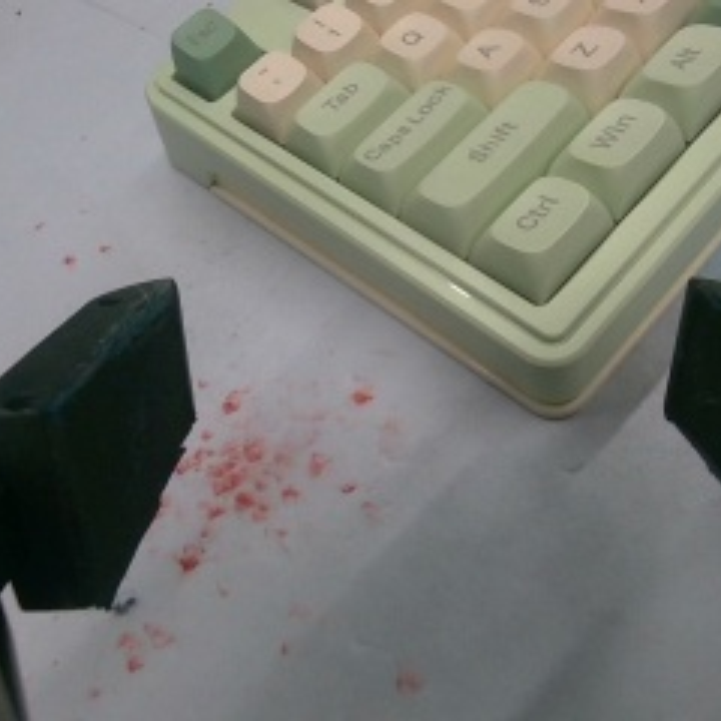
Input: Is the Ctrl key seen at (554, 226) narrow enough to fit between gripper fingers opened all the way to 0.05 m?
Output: yep
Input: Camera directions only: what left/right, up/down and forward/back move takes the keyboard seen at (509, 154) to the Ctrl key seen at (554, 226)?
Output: 0.006 m to the right / 0.016 m down / 0.010 m back
